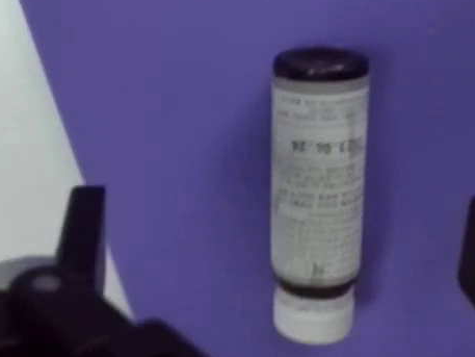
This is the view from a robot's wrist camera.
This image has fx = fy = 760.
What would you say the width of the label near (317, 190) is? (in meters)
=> 0.024 meters
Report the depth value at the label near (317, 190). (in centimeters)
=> 19.7 centimeters
